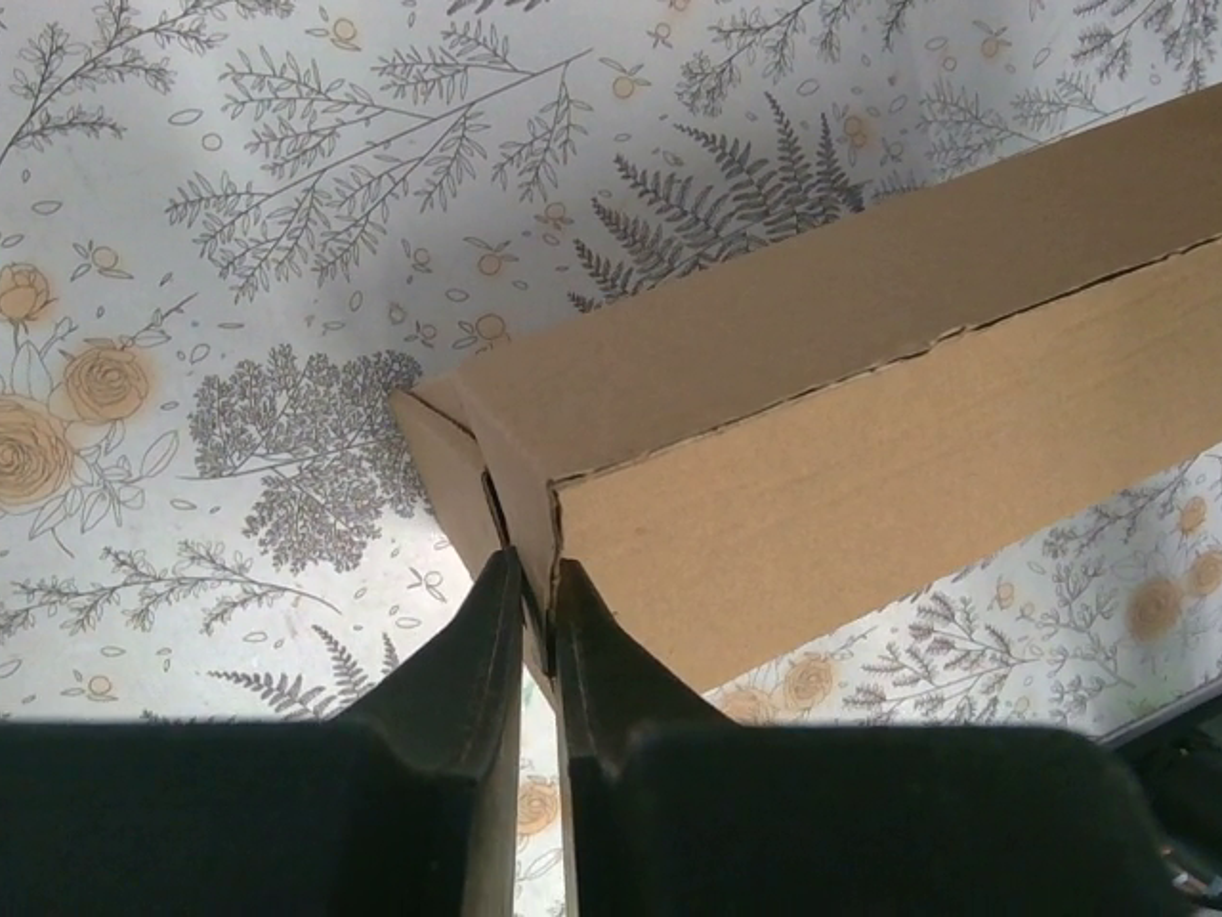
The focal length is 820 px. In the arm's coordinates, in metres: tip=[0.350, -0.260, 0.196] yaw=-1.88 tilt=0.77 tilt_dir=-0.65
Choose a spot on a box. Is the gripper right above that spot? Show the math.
Box: pixel (785, 434)
Spot straight below the gripper: (410, 449)
Offset right in the picture: about 0.044 m
Offset up in the picture: about 0.024 m
Picture right, in the arm's axes = (cos(yaw), sin(yaw)) = (cos(-1.88), sin(-1.88)) = (-0.304, -0.953)
Picture up, in the arm's axes = (-sin(yaw), cos(yaw)) = (0.953, -0.304)
Move = offset right * picture right + offset up * picture up = 0.044 * (-0.304, -0.953) + 0.024 * (0.953, -0.304) = (0.009, -0.049) m
Target = tip + move = (0.350, -0.260) + (0.009, -0.049) = (0.359, -0.309) m
Length of the move = sqrt(0.009^2 + (-0.049)^2) = 0.050 m
Lined up (within 0.02 m)? 0.050 >= 0.02, so no
